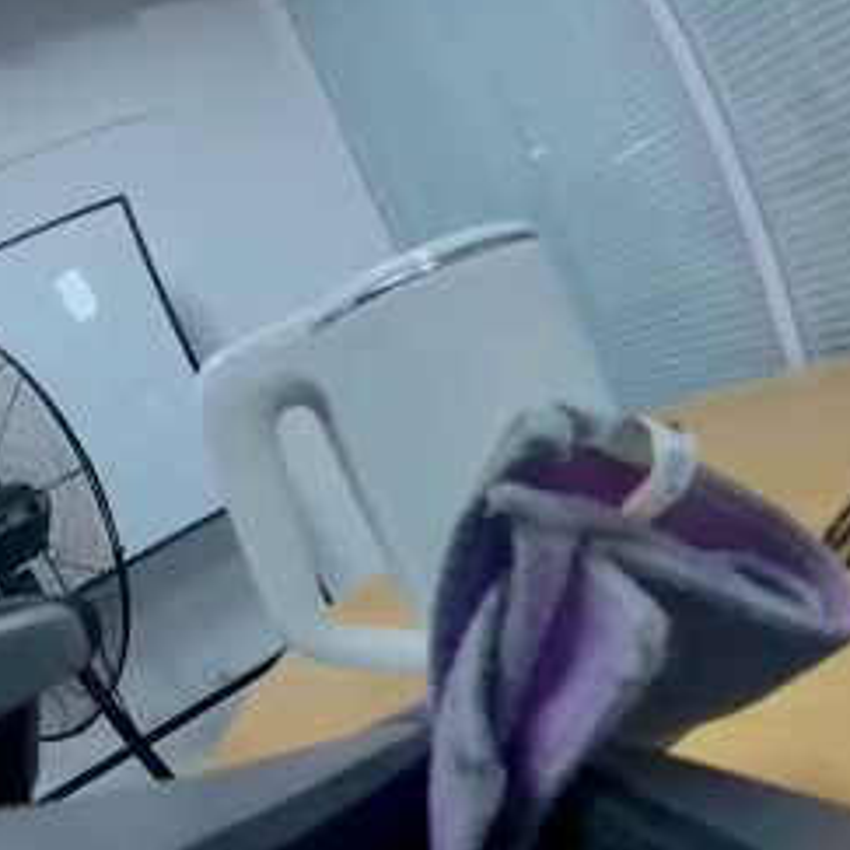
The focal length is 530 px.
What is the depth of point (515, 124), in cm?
100.9
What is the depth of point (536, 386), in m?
0.22
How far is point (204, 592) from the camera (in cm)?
150.9
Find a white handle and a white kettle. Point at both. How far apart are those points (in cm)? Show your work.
White handle: at (253, 383), depth ≈ 20.5 cm
White kettle: at (463, 334), depth ≈ 20.9 cm
Difference across the image ≈ 8.8 cm
Depth difference = 20.9 - 20.5 = 0.4 cm
Total distance = √(difference across the image² + depth difference²) = √(8.8² + 0.4²) = 8.8 cm
